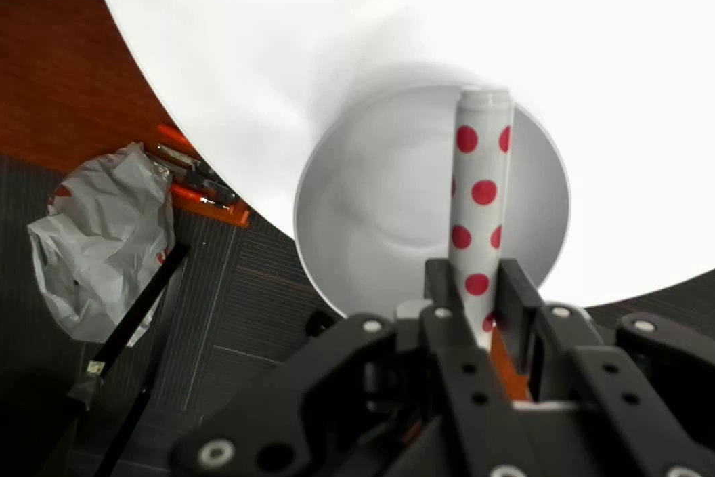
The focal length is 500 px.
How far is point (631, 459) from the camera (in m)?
0.074
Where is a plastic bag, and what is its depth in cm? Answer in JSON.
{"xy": [107, 244], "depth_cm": 89.7}
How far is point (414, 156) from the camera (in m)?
0.349
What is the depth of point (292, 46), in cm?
31.5
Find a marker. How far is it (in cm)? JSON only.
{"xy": [482, 188], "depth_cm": 15.2}
